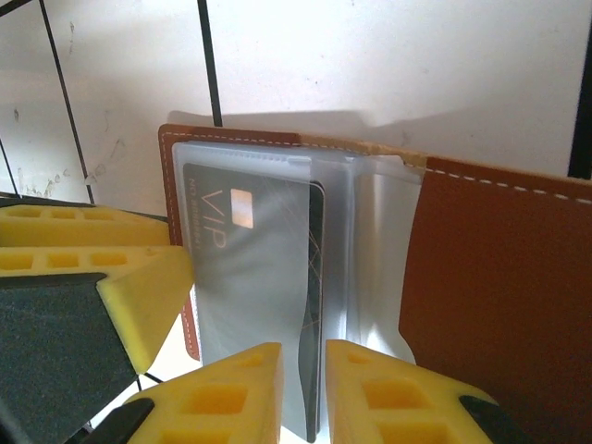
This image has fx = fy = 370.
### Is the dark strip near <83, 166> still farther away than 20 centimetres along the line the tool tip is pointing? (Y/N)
N

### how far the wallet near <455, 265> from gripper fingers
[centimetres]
Roughly 4.9 centimetres

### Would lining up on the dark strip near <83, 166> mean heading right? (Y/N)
N

